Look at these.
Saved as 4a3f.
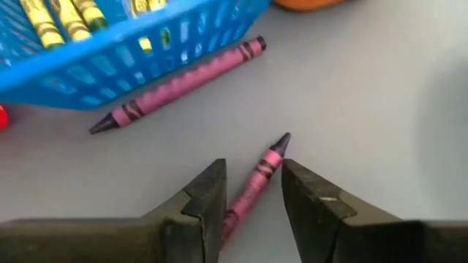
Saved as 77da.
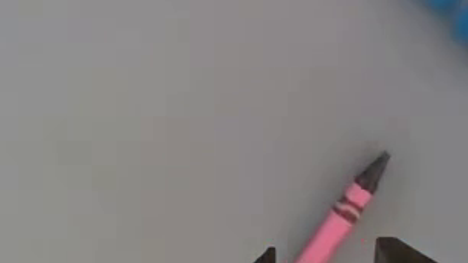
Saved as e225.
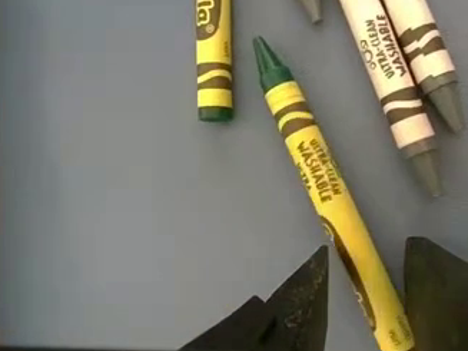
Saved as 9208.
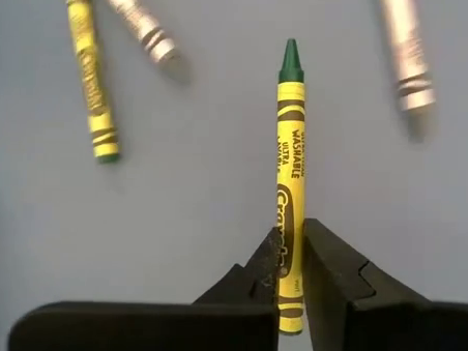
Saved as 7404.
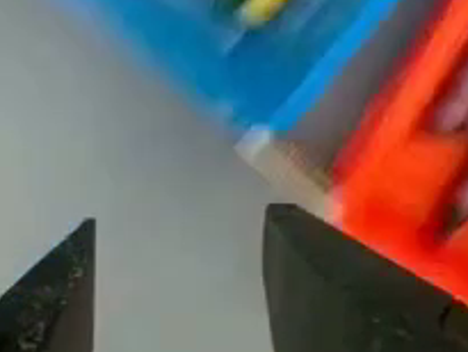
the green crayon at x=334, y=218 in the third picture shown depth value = 106 mm
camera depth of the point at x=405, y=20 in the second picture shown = 156 mm
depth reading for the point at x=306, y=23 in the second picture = 162 mm
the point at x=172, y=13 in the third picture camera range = 131 mm
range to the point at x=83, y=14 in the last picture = 204 mm
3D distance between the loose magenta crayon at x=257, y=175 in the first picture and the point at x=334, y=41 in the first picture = 85 mm
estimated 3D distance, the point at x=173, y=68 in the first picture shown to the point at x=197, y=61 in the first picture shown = 13 mm
